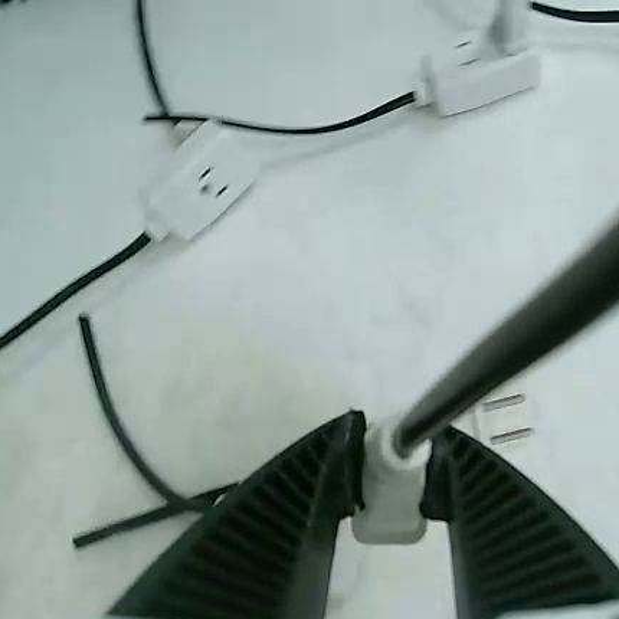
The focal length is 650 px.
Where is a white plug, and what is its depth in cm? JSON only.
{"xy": [387, 507], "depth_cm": 12.5}
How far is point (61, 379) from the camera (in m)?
0.295
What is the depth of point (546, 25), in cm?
29.2
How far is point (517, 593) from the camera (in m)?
0.087
